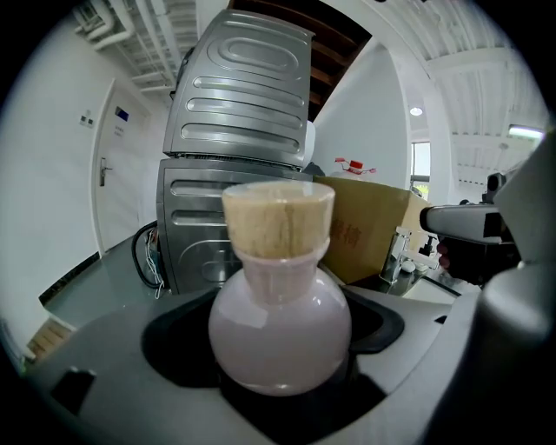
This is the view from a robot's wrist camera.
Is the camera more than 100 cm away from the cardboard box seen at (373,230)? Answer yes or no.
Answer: No.
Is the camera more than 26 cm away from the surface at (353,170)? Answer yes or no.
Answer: Yes.
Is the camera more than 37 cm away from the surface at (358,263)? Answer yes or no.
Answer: Yes.
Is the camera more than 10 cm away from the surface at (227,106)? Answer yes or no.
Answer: Yes.
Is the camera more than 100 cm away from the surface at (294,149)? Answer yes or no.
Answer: No.
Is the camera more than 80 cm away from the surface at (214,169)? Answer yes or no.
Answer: No.
